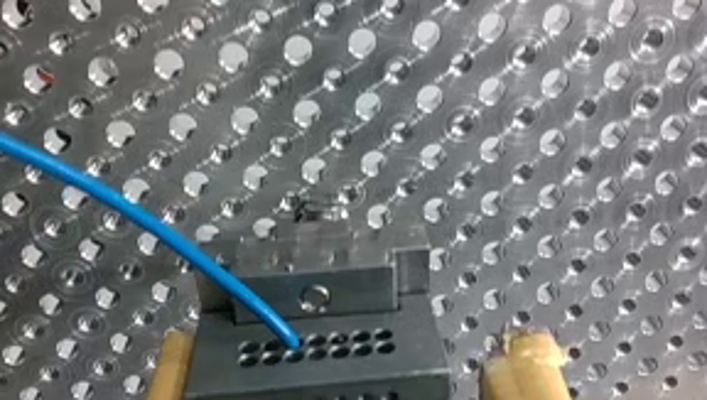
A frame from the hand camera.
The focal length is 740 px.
<question>Could you check if the surface at (475, 77) is closer to the camera than 200 millimeters? Write 1 for yes and 0 for no.</question>
<answer>0</answer>
<question>In terms of distance from the camera, by what margin does the surface at (651, 322) exceed the surface at (489, 96), in mm?</question>
<answer>43</answer>
<question>What depth would a depth sensor at the camera report for the surface at (632, 13), in mm?</question>
<answer>233</answer>
<question>i need the depth for the surface at (180, 160)
Report lengths in mm.</question>
<answer>243</answer>
<question>How far away does the surface at (578, 278) sit from the point where this was shot, in mm?</question>
<answer>272</answer>
<question>what is distance of the surface at (612, 317) to the camera
Report lengths in mm.</question>
<answer>281</answer>
<question>Please give distance of the surface at (651, 322) from the surface at (475, 77). Report lengths in mm.</question>
<answer>124</answer>
